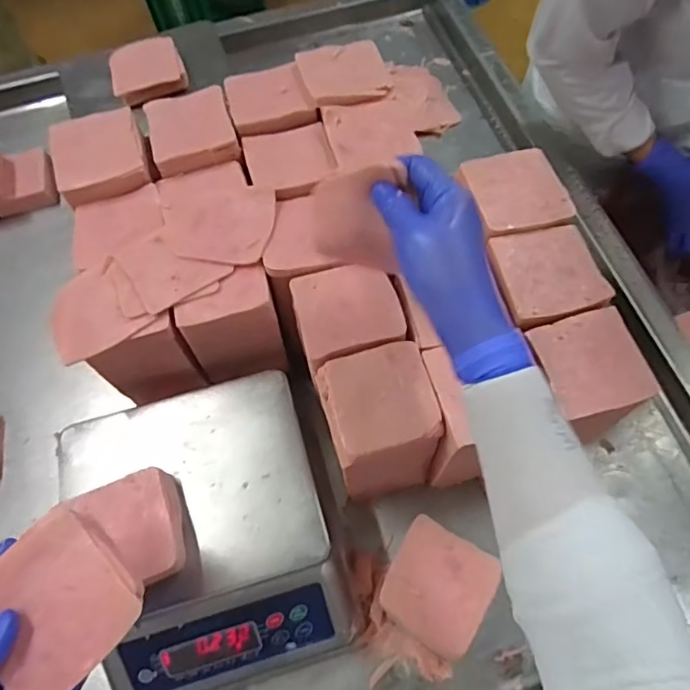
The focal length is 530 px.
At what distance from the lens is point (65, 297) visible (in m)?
0.495

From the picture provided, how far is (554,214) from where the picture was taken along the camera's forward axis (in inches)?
20.06

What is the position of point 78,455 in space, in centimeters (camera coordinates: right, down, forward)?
(-24.8, 10.3, 49.6)

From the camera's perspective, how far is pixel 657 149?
0.685m

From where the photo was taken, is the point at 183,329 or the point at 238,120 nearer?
the point at 183,329

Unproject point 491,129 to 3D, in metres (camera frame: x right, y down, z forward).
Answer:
(0.225, -0.331, 0.820)

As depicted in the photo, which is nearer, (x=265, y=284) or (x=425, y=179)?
(x=425, y=179)

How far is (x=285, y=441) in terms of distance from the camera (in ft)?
1.627

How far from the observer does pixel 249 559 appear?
0.454 metres

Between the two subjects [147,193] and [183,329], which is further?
[147,193]

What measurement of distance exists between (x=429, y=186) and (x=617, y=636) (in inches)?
10.99

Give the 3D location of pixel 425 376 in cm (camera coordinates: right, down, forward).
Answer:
(6.7, 2.6, 44.8)

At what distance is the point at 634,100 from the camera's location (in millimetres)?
665

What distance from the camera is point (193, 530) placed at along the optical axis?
46.1 centimetres

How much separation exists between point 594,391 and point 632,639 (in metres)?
0.217

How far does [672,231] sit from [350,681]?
0.701m

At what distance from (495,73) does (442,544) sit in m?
0.697

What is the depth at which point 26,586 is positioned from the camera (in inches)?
13.02

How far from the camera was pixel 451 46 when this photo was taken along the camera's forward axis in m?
0.884

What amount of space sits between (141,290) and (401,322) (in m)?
0.238

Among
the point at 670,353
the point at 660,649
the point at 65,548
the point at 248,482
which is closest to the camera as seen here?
the point at 660,649

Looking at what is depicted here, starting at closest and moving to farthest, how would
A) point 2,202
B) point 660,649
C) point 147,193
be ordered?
point 660,649
point 147,193
point 2,202

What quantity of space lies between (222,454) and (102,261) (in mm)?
216
